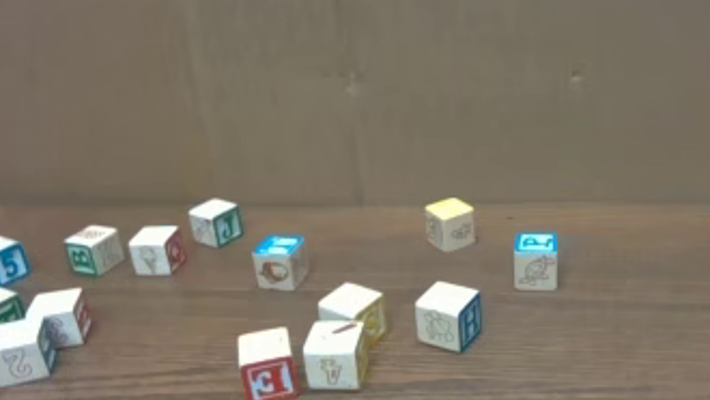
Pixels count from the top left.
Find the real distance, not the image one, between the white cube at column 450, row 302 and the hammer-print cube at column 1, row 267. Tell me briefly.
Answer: About 14.3in apart.
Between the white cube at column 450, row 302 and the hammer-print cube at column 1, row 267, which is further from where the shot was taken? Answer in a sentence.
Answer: The hammer-print cube is more distant.
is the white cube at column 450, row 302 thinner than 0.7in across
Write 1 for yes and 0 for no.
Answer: 0
